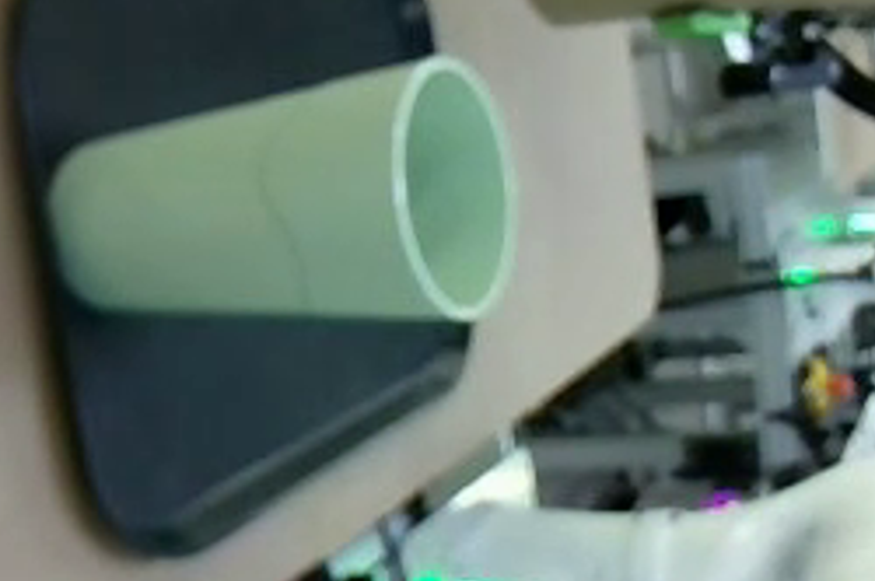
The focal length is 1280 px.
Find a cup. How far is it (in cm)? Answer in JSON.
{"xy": [351, 197], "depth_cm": 39.0}
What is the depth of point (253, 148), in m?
0.419
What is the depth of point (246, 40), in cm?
60.0
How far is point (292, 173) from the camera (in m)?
0.404
